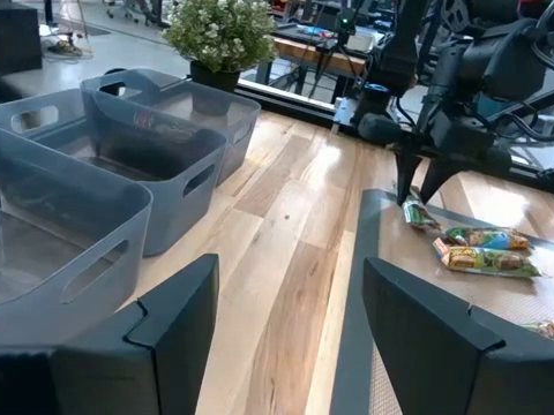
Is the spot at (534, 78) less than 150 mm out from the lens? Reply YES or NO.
NO
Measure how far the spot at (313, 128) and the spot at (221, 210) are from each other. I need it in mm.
361 mm
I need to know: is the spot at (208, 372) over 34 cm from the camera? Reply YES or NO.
NO
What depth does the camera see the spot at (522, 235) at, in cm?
47.5 cm
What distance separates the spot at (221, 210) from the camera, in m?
0.413 m
